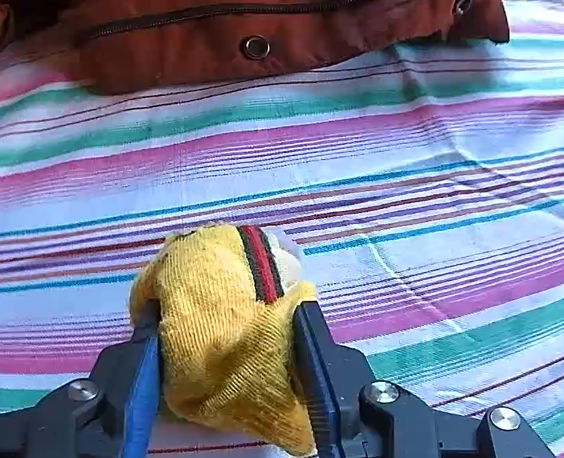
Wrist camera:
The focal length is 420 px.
Please tell me whether point (300, 231) or point (227, 227) is farther from the camera.
Answer:
Point (300, 231).
Camera-wise, point (553, 422) or point (2, 156), which is closer?
Answer:
Point (553, 422).
Where along the depth axis is point (272, 432), counting from the camera? Give it in inches.
Answer:
4.0 inches.
Checking: how far is point (318, 267) from my camera right now? Give it in inches.
Answer:
6.5 inches.
